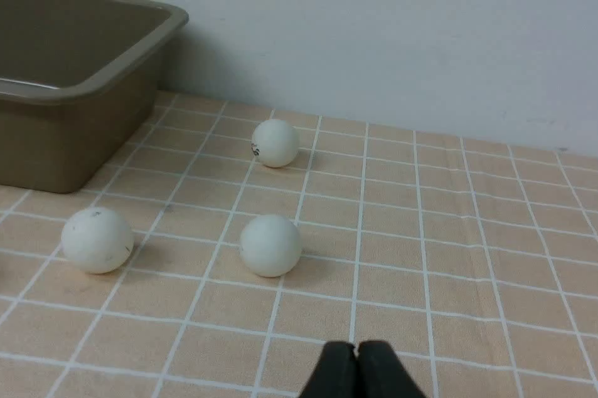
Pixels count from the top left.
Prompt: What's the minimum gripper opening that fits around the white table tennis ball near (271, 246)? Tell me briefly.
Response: About 38 mm, judging by the image.

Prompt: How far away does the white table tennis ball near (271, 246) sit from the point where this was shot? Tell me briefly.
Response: Somewhere near 346 mm.

